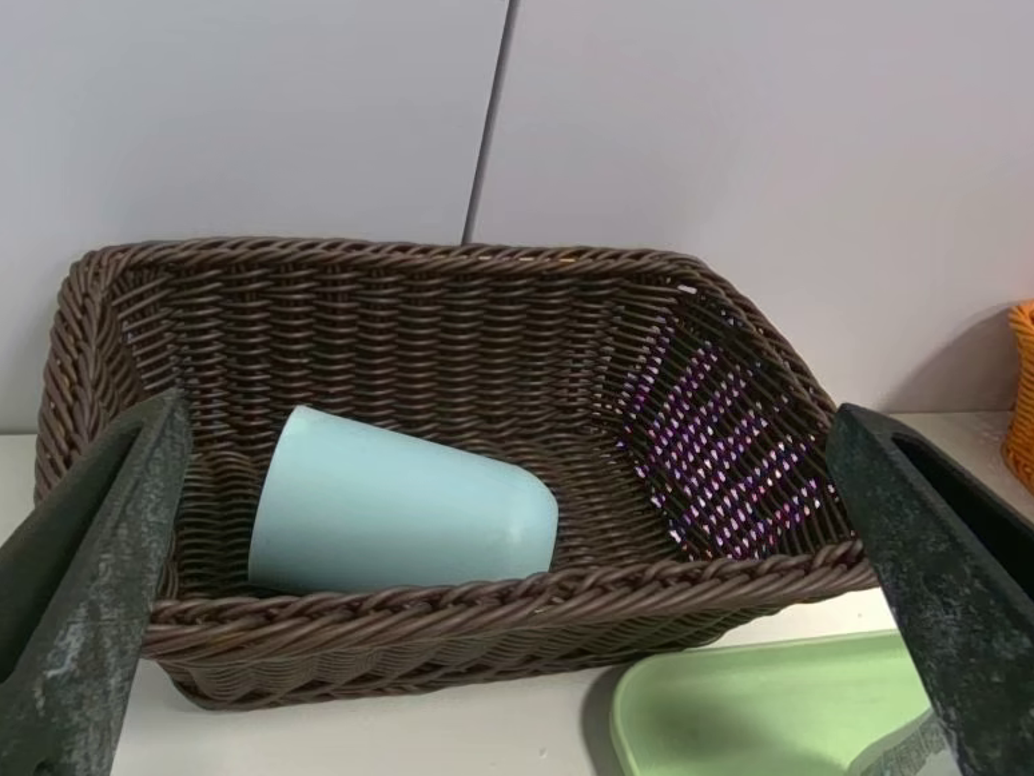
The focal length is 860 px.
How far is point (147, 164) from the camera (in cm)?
33.7
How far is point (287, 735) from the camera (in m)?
0.316
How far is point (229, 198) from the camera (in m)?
0.354
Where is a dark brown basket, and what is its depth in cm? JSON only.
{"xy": [585, 362], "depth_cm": 43.7}
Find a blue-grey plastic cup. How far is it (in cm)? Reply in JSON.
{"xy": [390, 509], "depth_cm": 30.0}
